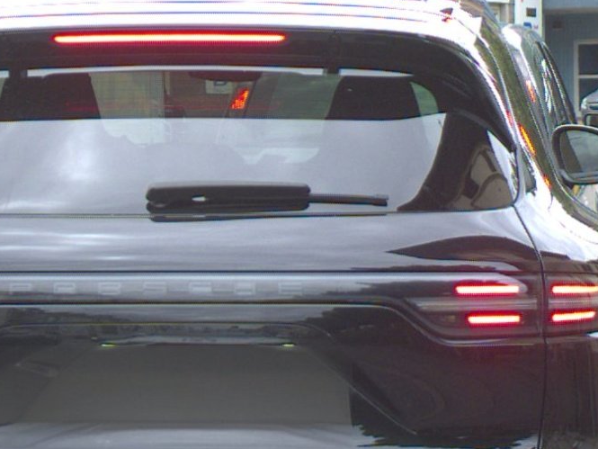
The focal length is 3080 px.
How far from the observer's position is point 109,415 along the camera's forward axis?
18.4ft

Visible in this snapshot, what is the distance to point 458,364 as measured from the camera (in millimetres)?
5617

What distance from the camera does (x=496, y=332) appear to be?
18.5 ft

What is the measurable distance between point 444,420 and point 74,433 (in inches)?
26.1

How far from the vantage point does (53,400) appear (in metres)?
5.54

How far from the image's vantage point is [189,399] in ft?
18.1

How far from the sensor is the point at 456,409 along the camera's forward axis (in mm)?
5660

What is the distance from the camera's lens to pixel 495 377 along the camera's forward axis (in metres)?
5.64

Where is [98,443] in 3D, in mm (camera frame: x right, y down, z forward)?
(-360, 390, 5539)

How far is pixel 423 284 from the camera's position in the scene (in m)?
5.56

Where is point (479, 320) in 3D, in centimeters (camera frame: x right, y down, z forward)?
(33, 17, 562)

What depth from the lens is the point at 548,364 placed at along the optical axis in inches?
221

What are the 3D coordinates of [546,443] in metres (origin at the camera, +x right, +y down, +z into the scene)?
(0.45, 0.39, 5.65)

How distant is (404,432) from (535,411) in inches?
9.6
